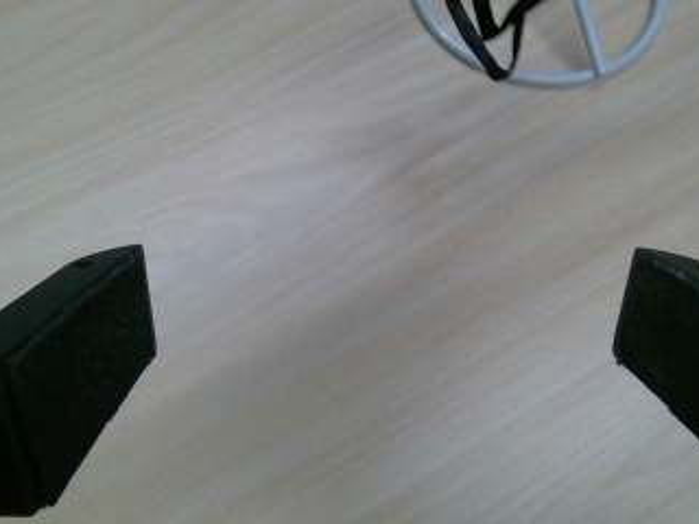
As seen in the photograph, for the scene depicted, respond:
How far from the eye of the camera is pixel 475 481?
0.611 feet

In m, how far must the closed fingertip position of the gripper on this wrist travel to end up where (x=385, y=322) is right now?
0.10

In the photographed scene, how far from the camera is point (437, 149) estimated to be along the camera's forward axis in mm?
227

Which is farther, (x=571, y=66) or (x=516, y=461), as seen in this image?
(x=571, y=66)

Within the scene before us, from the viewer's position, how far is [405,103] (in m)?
0.23

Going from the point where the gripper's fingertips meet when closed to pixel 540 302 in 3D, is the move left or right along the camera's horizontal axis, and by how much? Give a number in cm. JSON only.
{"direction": "right", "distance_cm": 7.3}

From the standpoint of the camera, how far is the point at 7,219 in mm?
213

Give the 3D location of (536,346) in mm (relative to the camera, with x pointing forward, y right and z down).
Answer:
(202, 80, 36)

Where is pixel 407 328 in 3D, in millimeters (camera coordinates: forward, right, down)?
(203, 25, 28)

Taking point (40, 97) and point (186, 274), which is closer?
point (186, 274)

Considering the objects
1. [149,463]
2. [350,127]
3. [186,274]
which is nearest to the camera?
[149,463]

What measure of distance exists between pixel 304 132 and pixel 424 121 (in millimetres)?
59

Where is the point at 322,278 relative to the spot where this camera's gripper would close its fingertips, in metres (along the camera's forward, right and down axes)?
(0.097, -0.022, 0.005)

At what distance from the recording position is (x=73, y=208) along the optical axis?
0.21 meters

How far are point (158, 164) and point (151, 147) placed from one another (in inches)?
0.40

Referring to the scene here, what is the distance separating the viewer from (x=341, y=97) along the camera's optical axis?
234 millimetres

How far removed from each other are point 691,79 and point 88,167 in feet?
0.99

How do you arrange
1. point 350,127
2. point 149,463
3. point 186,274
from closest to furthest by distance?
point 149,463 < point 186,274 < point 350,127

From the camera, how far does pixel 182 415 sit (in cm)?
19.1

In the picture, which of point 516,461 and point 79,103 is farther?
point 79,103

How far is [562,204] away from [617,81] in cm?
7.7

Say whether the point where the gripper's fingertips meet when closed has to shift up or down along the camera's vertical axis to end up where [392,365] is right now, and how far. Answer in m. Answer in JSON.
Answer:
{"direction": "down", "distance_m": 0.041}

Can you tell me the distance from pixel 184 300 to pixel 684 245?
22.7 cm

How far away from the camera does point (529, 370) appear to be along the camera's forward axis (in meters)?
0.20

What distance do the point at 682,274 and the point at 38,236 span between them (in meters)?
0.24

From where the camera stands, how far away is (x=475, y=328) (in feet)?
0.67

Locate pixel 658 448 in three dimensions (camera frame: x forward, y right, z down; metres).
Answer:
(0.191, 0.126, 0.076)
